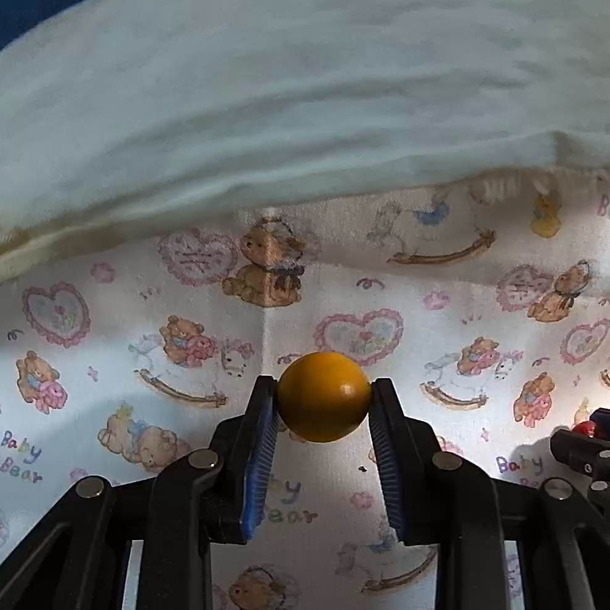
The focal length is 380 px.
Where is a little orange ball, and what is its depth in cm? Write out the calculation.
Pixel: (322, 391)
Edge pixels: (287, 425), (359, 367)
Size in the image = √((359 − 287)² + (425 − 367)²) = 92 px
Actual size ≈ 2.8 cm
Distance from the camera = focal length × actual size / size in the image = 380 × 2.8 / 92 = 11.6 cm
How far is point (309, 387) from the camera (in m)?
0.106
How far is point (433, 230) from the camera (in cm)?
12.7
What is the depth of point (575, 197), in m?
0.123
